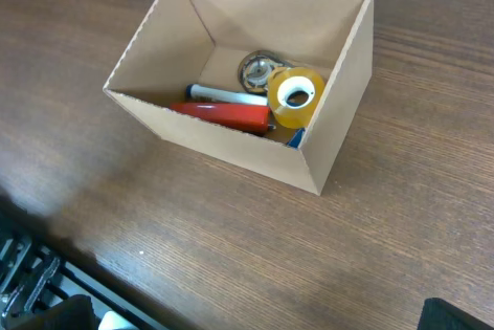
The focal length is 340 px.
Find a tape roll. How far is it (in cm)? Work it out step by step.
Pixel: (295, 83)
Edges: (279, 124), (304, 68)
Span in pixels = √((304 - 279)² + (124 - 68)²) = 61 px
Physical span ≈ 5.7 cm
Depth = focal length × physical span / span in pixels = 340 × 5.7 / 61 = 31.8 cm
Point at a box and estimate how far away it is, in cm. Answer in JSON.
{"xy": [197, 35], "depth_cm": 36.8}
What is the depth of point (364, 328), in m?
0.269
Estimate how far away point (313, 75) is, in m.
0.315
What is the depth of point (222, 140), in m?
0.278
